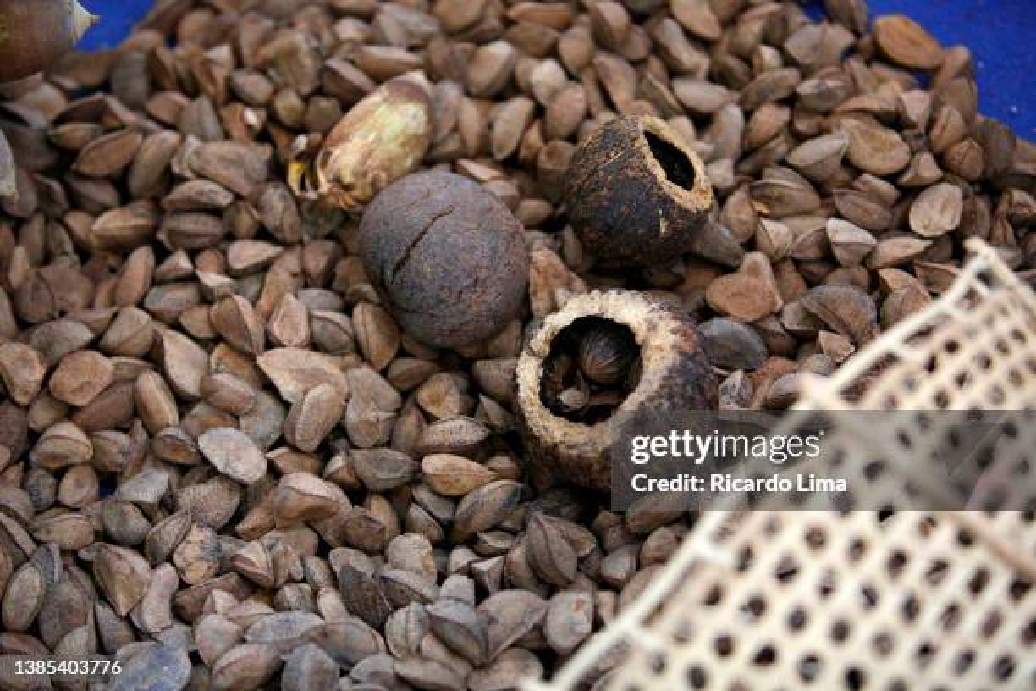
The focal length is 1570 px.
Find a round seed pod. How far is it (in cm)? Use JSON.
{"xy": [642, 390], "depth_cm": 80.9}
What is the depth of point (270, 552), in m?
0.847
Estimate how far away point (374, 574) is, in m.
0.838
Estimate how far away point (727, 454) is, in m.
0.851
